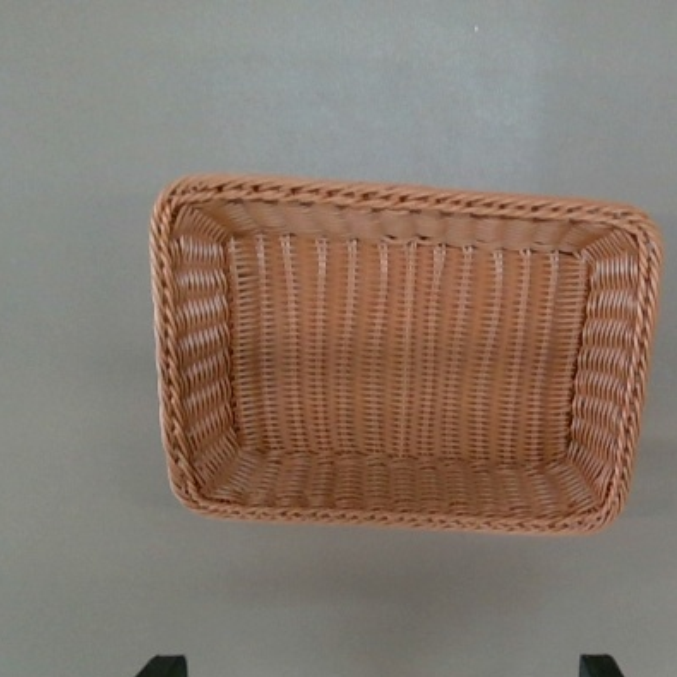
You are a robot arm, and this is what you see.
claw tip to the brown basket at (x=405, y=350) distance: 37.5 cm
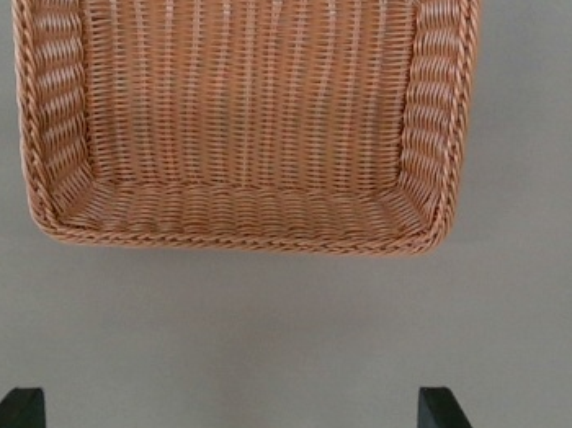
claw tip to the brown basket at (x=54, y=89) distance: 38.7 cm
